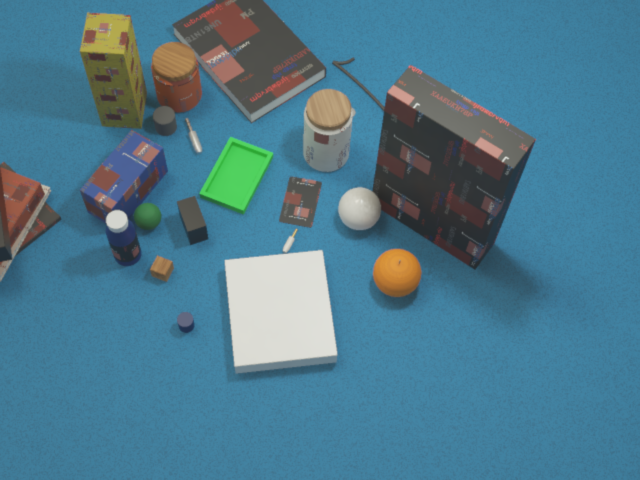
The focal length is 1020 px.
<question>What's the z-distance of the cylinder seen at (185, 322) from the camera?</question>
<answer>Around 1.52 m</answer>
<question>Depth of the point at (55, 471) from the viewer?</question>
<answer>Around 1.44 m</answer>
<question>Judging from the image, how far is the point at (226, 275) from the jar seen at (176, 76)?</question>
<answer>Around 0.33 m</answer>
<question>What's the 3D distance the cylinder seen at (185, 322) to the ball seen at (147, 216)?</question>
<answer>Around 0.18 m</answer>
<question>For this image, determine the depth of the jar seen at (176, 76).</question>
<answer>Around 1.63 m</answer>
